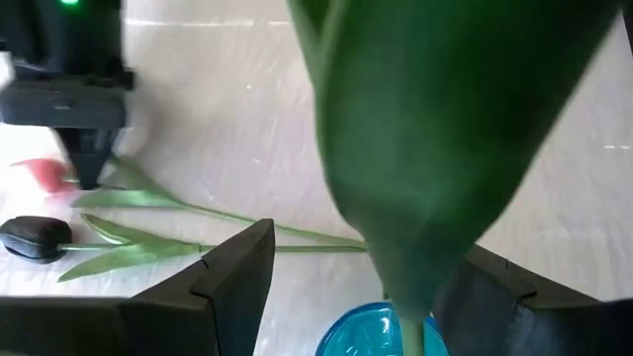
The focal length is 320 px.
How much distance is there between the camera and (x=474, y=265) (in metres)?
0.07

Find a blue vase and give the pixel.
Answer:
(385, 331)

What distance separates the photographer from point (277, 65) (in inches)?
11.26

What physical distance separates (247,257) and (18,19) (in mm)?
228

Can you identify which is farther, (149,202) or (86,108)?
(149,202)

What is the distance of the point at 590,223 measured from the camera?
21.8cm

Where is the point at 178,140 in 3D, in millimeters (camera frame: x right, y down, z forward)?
(-120, -34, 273)

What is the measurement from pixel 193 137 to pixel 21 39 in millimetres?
119

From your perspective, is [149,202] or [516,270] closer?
[516,270]

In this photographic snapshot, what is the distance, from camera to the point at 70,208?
0.865ft

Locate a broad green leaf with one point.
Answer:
(434, 129)

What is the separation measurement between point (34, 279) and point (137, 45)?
0.22 meters

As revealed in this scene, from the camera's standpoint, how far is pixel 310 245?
234 mm

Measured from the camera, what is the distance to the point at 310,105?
0.885ft

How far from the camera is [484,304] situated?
0.224 ft

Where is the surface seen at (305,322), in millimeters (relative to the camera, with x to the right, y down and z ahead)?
(-9, 97, 219)

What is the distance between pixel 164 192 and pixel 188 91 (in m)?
0.10

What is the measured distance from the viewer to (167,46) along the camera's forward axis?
30.6 cm

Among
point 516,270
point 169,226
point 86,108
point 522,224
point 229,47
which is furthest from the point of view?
point 229,47
